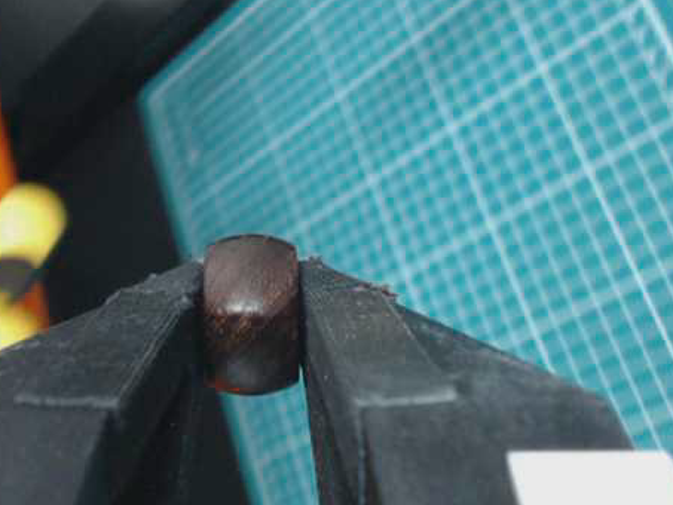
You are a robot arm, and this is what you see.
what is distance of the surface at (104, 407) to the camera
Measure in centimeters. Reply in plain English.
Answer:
In this image, the depth of the surface at (104, 407) is roughly 9.2 centimeters.
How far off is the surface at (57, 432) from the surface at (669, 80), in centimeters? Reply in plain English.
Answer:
The distance of the surface at (669, 80) from the surface at (57, 432) is about 34.5 centimeters.
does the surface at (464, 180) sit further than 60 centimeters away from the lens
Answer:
no
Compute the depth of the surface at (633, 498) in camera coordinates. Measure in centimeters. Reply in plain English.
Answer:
The surface at (633, 498) lies at roughly 7.6 centimeters from the camera.
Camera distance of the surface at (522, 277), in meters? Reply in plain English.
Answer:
The surface at (522, 277) sits 0.417 meters from the camera.
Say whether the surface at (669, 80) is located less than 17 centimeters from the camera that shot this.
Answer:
no
